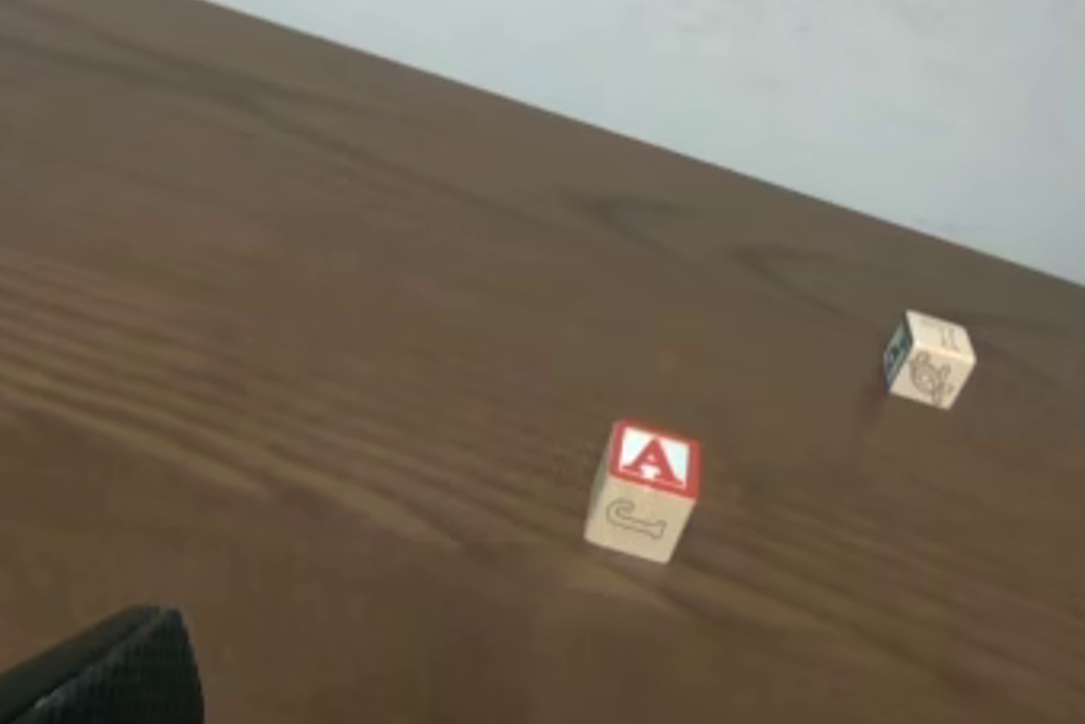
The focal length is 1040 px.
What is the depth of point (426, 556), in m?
0.313
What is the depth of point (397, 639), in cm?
28.6
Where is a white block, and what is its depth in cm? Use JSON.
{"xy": [927, 362], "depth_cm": 45.8}
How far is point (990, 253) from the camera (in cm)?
66.6
